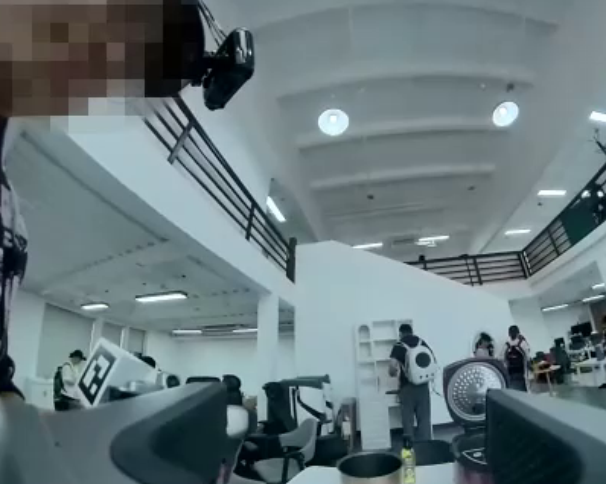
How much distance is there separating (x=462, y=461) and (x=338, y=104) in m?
5.684

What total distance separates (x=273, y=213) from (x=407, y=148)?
4114mm

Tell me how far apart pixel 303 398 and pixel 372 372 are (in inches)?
54.13

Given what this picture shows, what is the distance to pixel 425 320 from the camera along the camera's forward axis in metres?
3.297

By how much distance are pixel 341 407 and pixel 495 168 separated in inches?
292.60

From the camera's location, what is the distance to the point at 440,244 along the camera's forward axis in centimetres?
805.5

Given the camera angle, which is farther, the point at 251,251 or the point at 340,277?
the point at 340,277

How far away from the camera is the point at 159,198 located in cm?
184.9

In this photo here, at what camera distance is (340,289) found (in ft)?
13.298

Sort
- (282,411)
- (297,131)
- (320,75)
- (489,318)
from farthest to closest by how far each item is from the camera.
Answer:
1. (297,131)
2. (320,75)
3. (489,318)
4. (282,411)

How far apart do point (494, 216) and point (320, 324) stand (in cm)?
658.8

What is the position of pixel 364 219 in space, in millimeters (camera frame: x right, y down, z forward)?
(2104, -801, 7786)

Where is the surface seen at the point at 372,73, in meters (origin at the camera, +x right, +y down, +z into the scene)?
(1.191, -3.374, 3.991)

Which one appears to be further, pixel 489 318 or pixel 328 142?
pixel 328 142

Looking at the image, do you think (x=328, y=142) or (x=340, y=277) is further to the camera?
(x=328, y=142)

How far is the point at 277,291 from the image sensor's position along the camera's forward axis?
12.210 feet

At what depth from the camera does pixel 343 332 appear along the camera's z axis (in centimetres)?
362.5

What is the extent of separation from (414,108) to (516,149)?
299.9 cm

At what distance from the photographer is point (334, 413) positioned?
2832 millimetres

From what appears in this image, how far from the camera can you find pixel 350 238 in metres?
8.683

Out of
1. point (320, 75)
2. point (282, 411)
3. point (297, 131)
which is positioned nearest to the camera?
point (282, 411)

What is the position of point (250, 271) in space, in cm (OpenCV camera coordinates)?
(-69.6, 37.9, 304.6)

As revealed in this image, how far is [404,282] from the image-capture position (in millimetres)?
3753
